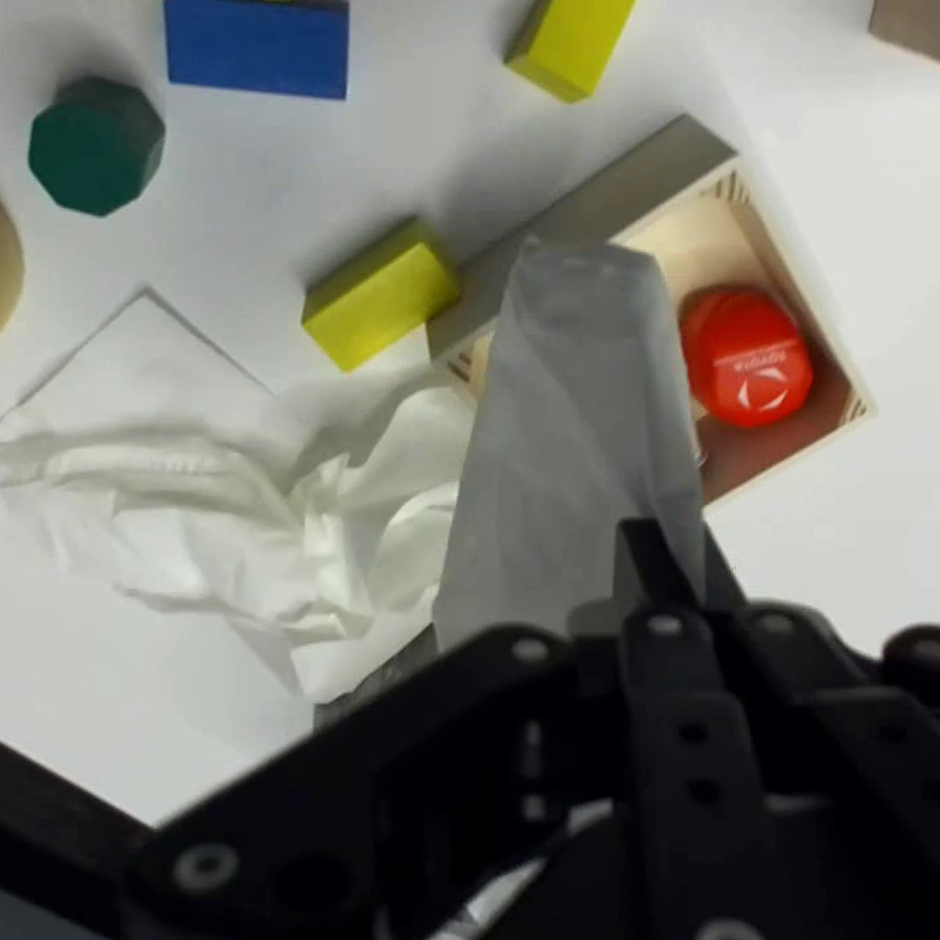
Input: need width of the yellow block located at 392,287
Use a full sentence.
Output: A grasp on the yellow block located at 392,287 requires a jaw opening of about 36 millimeters.
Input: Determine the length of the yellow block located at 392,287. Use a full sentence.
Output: Taking its longest dimension, the yellow block located at 392,287 measures about 62 millimeters.
